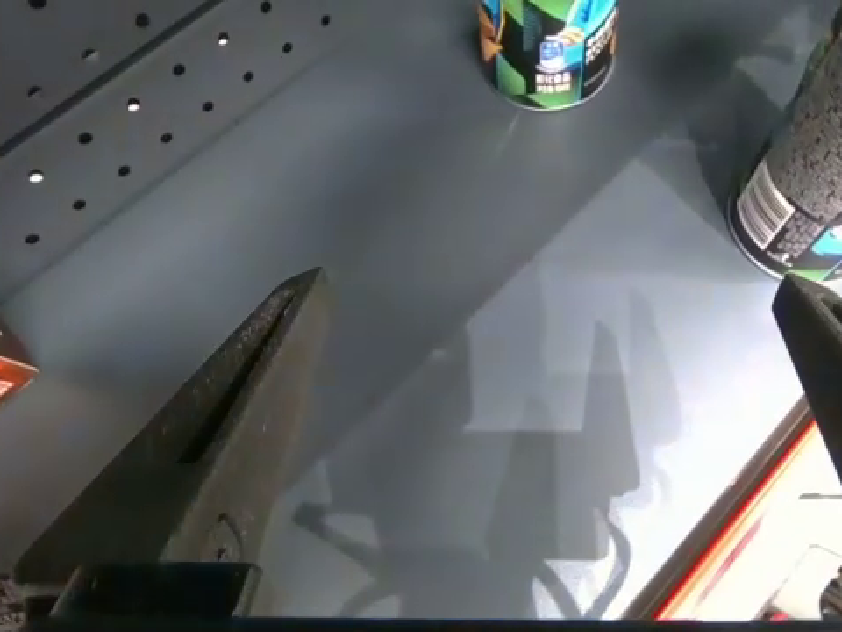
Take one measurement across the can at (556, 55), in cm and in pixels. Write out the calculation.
True size ≈ 6.1 cm
Opposite edges: (483, 55), (614, 55)
Size in the image = 614 - 483 = 131 px
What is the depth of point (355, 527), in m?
0.22
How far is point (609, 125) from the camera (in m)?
0.28
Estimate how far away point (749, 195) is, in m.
0.24
